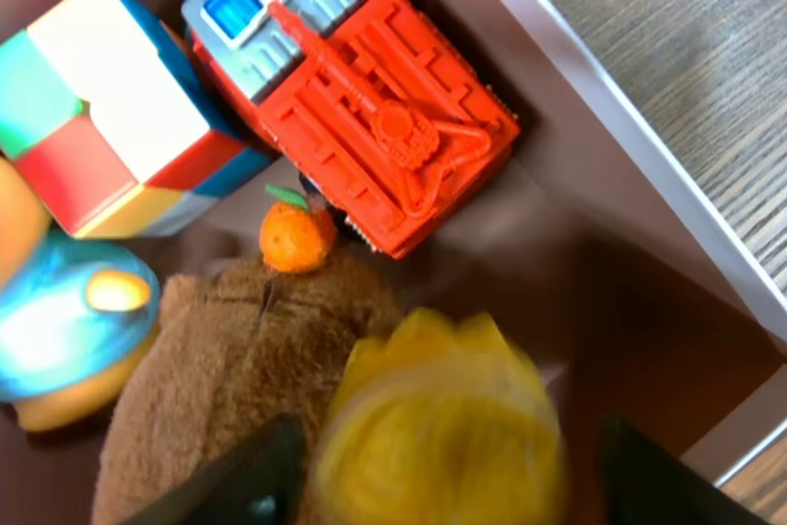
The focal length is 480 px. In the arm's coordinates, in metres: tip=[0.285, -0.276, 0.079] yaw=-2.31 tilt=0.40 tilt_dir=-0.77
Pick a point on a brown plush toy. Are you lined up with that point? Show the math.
Brown plush toy: at (263, 326)
Where the gripper would land: (448, 431)
Offset right in the picture ≈ -0.046 m
Offset up in the picture ≈ 0.018 m
Picture right, in the arm's axes = (cos(yaw), sin(yaw)) = (cos(-2.31), sin(-2.31)) = (-0.674, -0.739)
Picture up, in the arm's axes = (-sin(yaw), cos(yaw)) = (0.739, -0.674)
Move = offset right × picture right + offset up × picture up = -0.046 × (-0.674, -0.739) + 0.018 × (0.739, -0.674) = (0.044, 0.022) m
New position = tip + move = (0.285, -0.276) + (0.044, 0.022) = (0.329, -0.254) m
Length of the move = √(0.044² + 0.022²) = 0.049 m
Lined up (within 0.02 m)? 0.049 ≥ 0.02, so no
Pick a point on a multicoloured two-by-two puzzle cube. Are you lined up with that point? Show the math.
Multicoloured two-by-two puzzle cube: at (105, 123)
Where the gripper would land: (448, 431)
Offset right in the picture ≈ -0.090 m
Offset up in the picture ≈ 0.069 m
Picture right, in the arm's axes = (cos(yaw), sin(yaw)) = (cos(-2.31), sin(-2.31)) = (-0.674, -0.739)
Picture up, in the arm's axes = (-sin(yaw), cos(yaw)) = (0.739, -0.674)
Move = offset right × picture right + offset up × picture up = -0.090 × (-0.674, -0.739) + 0.069 × (0.739, -0.674) = (0.112, 0.020) m
New position = tip + move = (0.285, -0.276) + (0.112, 0.020) = (0.397, -0.256) m
Length of the move = √(0.112² + 0.020²) = 0.114 m
Lined up (within 0.02 m)? 0.114 ≥ 0.02, so no
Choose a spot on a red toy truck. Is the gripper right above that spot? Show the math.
Red toy truck: at (341, 74)
Where the gripper would land: (448, 431)
Offset right in the picture ≈ -0.023 m
Offset up in the picture ≈ 0.075 m
Picture right, in the arm's axes = (cos(yaw), sin(yaw)) = (cos(-2.31), sin(-2.31)) = (-0.674, -0.739)
Picture up, in the arm's axes = (-sin(yaw), cos(yaw)) = (0.739, -0.674)
Move = offset right × picture right + offset up × picture up = -0.023 × (-0.674, -0.739) + 0.075 × (0.739, -0.674) = (0.071, -0.034) m
New position = tip + move = (0.285, -0.276) + (0.071, -0.034) = (0.356, -0.310) m
Length of the move = √(0.071² + (-0.034)²) = 0.079 m
Lined up (within 0.02 m)? 0.079 ≥ 0.02, so no
